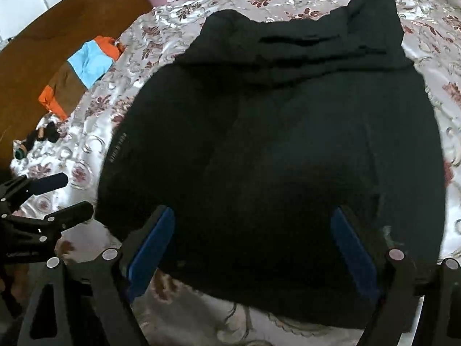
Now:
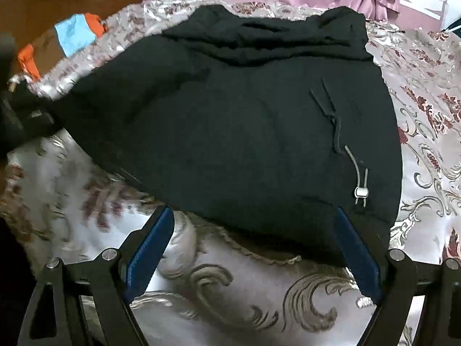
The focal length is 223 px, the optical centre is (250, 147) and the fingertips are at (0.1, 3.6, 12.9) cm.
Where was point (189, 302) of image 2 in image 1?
out of view
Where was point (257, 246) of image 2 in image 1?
[298, 322]
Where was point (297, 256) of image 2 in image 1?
[330, 326]
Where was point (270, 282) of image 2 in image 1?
out of view
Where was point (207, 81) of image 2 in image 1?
[234, 116]
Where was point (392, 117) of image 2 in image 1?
[438, 146]
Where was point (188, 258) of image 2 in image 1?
[240, 336]
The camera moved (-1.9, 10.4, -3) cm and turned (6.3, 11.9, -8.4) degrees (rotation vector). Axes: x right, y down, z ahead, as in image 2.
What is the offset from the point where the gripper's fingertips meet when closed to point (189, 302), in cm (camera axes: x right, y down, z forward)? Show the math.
Match in image 1: out of view, so can't triangulate
Depth ~ 14.0 cm
Right of the camera ~ -4.9 cm
Down from the camera ~ 12.3 cm
Offset = (right, down, depth) - fingertips = (-4.9, 12.3, 14.0) - (0.1, 3.6, 12.9) = (-5.0, 8.7, 1.1) cm
Between the fingers? no
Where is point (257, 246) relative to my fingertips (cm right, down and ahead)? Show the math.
Match in image 1: (298, 322)
Lens distortion: too large to triangulate
Depth ~ 17.2 cm
Right of the camera ~ 0.6 cm
Down from the camera ~ 8.2 cm
Offset = (right, down, depth) - fingertips = (0.6, 8.2, 17.2) - (0.1, 3.6, 12.9) = (0.5, 4.6, 4.3) cm
Between the fingers? no
